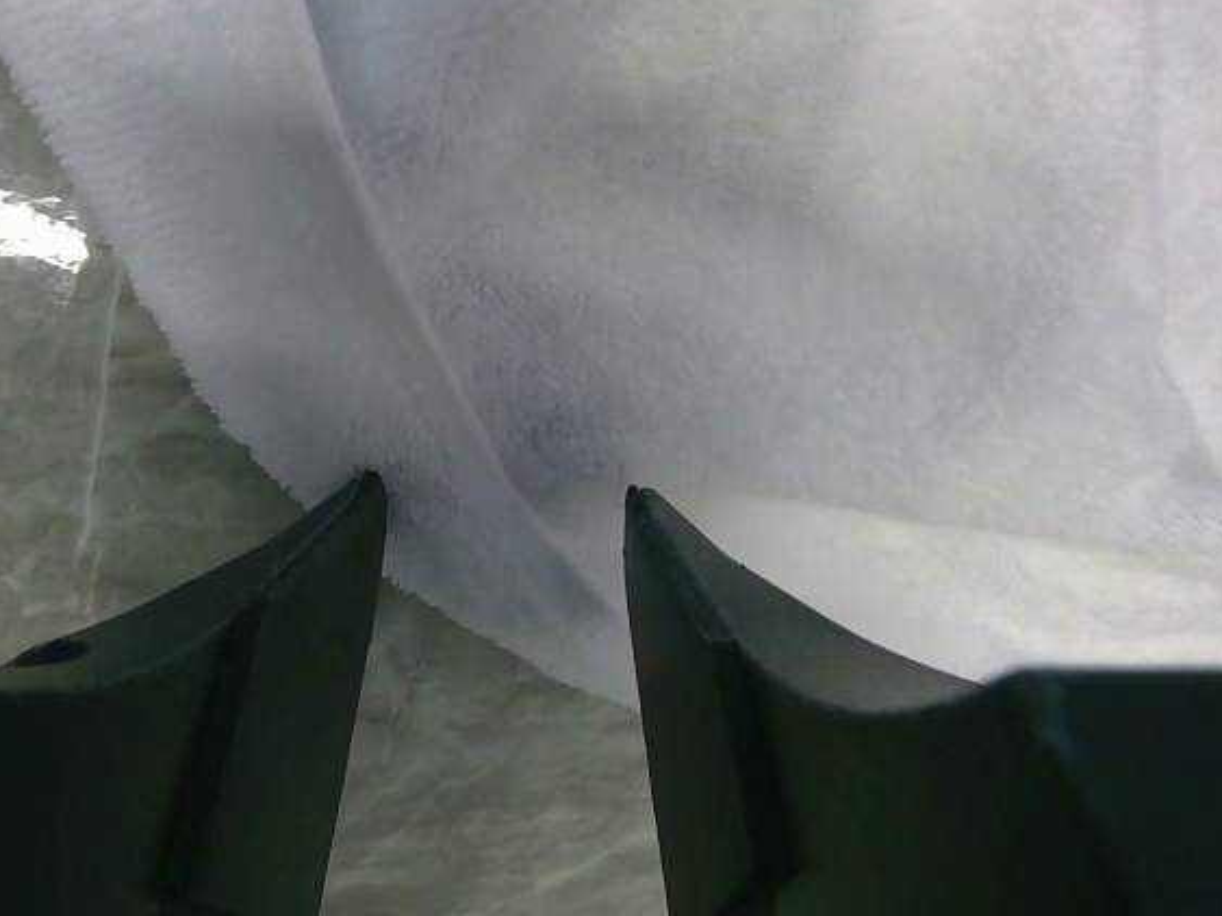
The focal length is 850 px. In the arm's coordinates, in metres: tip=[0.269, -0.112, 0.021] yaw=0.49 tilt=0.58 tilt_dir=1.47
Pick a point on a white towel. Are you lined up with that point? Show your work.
White towel: pixel (786, 200)
Spot straight below the gripper: (487, 479)
Offset right in the image ~ 0.053 m
Offset up in the image ~ 0.049 m
Image right, in the arm's axes = (cos(yaw), sin(yaw)) = (cos(0.49), sin(0.49)) = (0.882, 0.471)
Image up, in the arm's axes = (-sin(yaw), cos(yaw)) = (-0.471, 0.882)
Move = offset right * image right + offset up * image up = 0.053 * (0.882, 0.471) + 0.049 * (-0.471, 0.882) = (0.024, 0.068) m
Goal = tip + move = (0.269, -0.112) + (0.024, 0.068) = (0.293, -0.044) m
Distance to move = sqrt(0.024**2 + 0.068**2) = 0.072 m
Lined up (within 0.02 m)? 0.072 >= 0.02, so no
